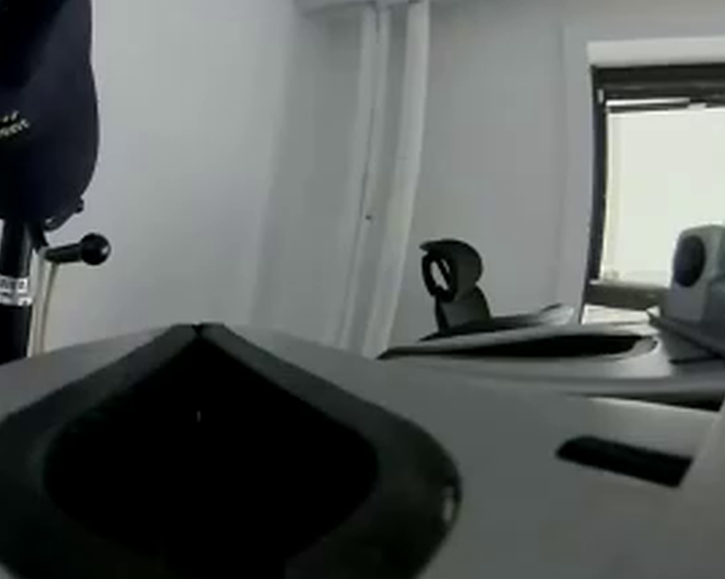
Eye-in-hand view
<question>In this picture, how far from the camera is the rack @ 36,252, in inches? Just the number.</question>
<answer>10.4</answer>
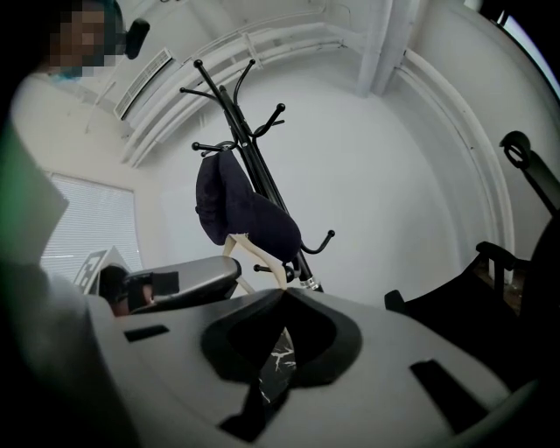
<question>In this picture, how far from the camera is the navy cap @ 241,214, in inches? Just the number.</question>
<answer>8.1</answer>
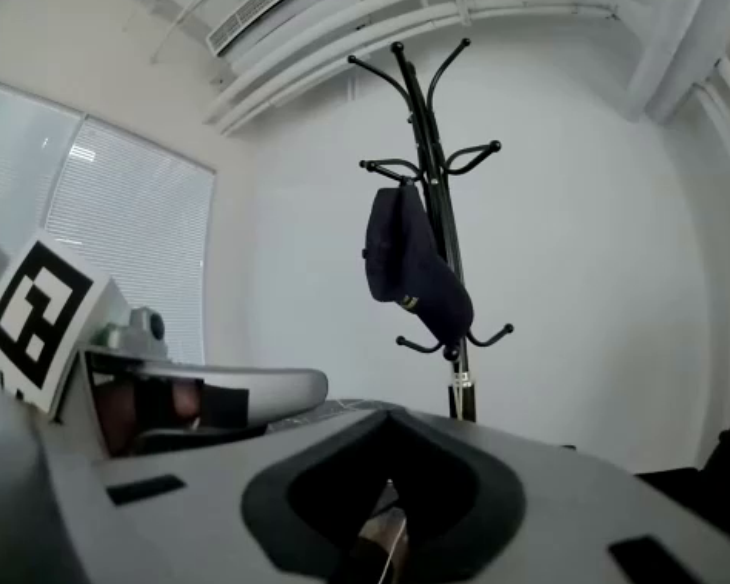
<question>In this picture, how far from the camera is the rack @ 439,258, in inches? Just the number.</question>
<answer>12.7</answer>
